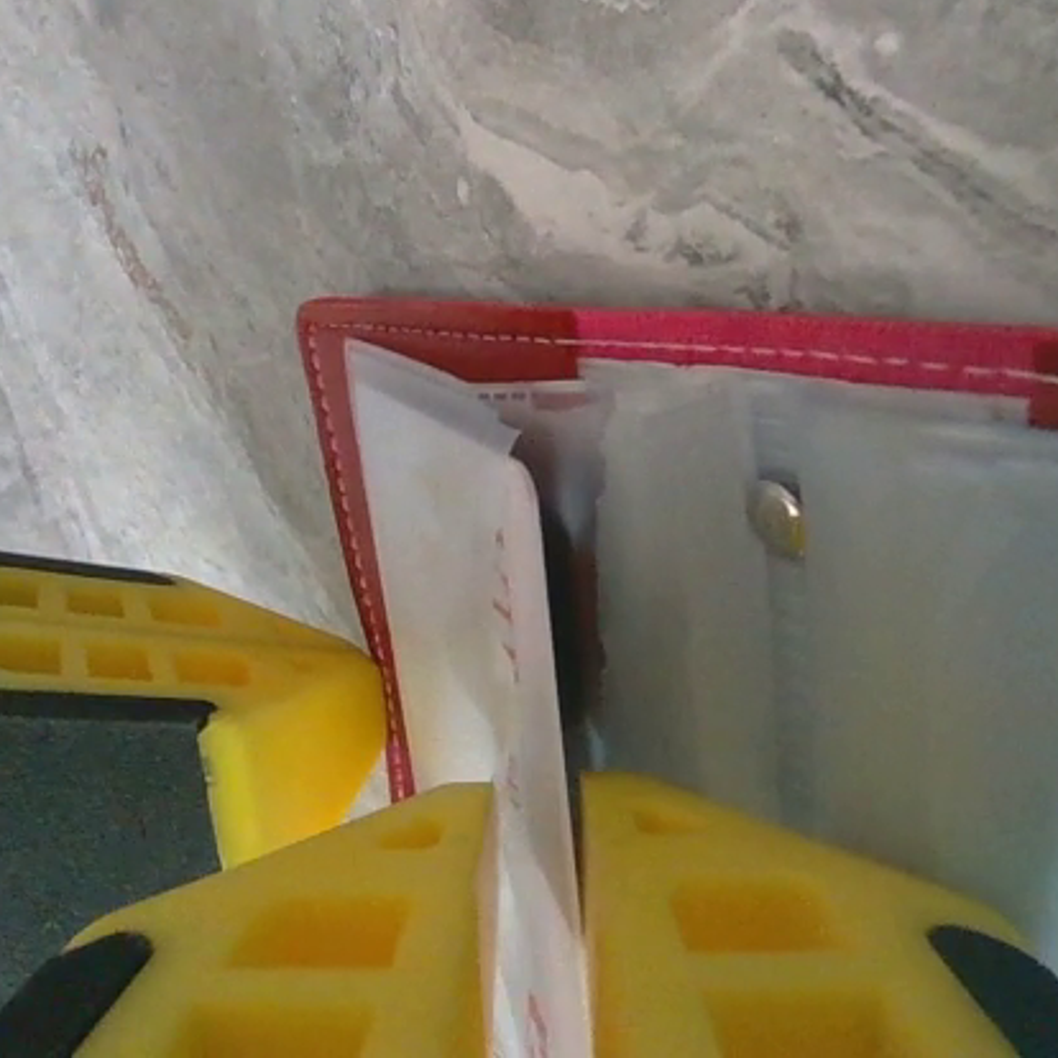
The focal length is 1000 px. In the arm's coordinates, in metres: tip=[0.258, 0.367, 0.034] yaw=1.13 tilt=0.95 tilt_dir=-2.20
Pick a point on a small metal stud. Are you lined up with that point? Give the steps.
Small metal stud: at (775, 512)
Going straight down, the gripper lands at: (557, 814)
Error right in the picture ≈ 0.015 m
Error up in the picture ≈ 0.032 m
Picture right, in the arm's axes = (cos(yaw), sin(yaw)) = (cos(1.13), sin(1.13)) = (0.427, 0.904)
Picture up, in the arm's axes = (-sin(yaw), cos(yaw)) = (-0.904, 0.427)
Move = error right × picture right + error up × picture up = 0.015 × (0.427, 0.904) + 0.032 × (-0.904, 0.427) = (-0.023, 0.027) m
Goal = tip + move = (0.258, 0.367) + (-0.023, 0.027) = (0.235, 0.394) m
Length of the move = √((-0.023)² + 0.027²) = 0.035 m
Lined up (within 0.02 m)? 0.035 ≥ 0.02, so no
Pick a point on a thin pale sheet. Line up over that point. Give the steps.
Thin pale sheet: at (461, 599)
Going straight down, the gripper lands at: (557, 814)
Error right in the picture ≈ -0.021 m
Error up in the picture ≈ 0.013 m
Picture right, in the arm's axes = (cos(yaw), sin(yaw)) = (cos(1.13), sin(1.13)) = (0.427, 0.904)
Picture up, in the arm's axes = (-sin(yaw), cos(yaw)) = (-0.904, 0.427)
Move = error right × picture right + error up × picture up = -0.021 × (0.427, 0.904) + 0.013 × (-0.904, 0.427) = (-0.021, -0.013) m
Goal = tip + move = (0.258, 0.367) + (-0.021, -0.013) = (0.237, 0.354) m
Length of the move = √((-0.021)² + (-0.013)²) = 0.025 m
Lined up to begin with (within 0.02 m)? 0.025 ≥ 0.02, so no
